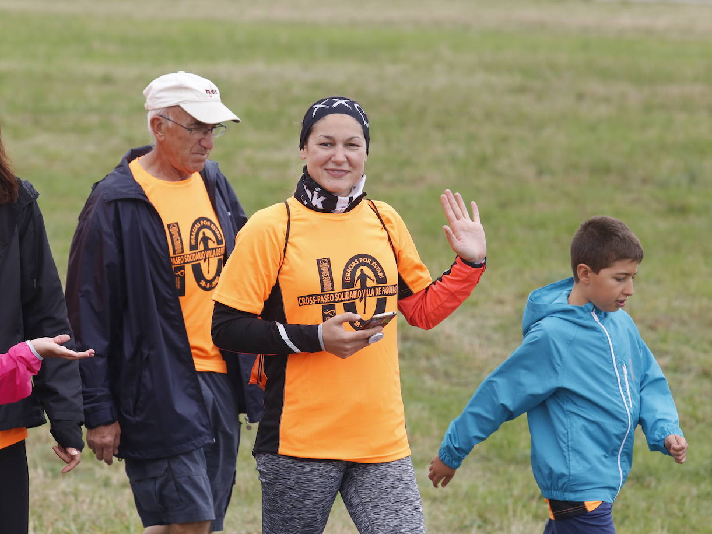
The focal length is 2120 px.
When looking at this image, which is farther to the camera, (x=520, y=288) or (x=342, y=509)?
(x=520, y=288)

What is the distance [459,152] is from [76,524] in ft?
75.0

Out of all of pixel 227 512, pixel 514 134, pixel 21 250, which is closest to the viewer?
pixel 21 250

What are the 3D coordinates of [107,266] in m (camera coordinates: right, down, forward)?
(-1.05, 0.00, 8.97)

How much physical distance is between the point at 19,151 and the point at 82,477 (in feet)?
69.5

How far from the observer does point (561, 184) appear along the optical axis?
3121 cm

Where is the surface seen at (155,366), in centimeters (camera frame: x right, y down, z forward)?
(-85, 43, 905)

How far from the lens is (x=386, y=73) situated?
143ft

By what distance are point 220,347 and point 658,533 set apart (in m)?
4.84

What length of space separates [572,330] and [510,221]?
1934 centimetres

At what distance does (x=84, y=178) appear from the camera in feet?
106

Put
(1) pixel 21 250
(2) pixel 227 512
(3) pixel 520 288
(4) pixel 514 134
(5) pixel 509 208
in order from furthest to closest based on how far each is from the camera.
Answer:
(4) pixel 514 134, (5) pixel 509 208, (3) pixel 520 288, (2) pixel 227 512, (1) pixel 21 250

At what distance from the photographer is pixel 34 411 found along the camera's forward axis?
808 centimetres

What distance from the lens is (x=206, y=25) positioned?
5624cm

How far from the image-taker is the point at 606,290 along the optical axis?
865 centimetres

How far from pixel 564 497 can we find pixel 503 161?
81.3 ft

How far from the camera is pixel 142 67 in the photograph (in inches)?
1746

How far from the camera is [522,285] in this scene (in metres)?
23.1

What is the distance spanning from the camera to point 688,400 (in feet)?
55.5

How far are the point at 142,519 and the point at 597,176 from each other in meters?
23.3

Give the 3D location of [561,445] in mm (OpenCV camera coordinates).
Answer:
(823, 717, 8517)

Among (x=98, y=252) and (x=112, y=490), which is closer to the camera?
(x=98, y=252)

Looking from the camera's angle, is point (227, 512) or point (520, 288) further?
point (520, 288)
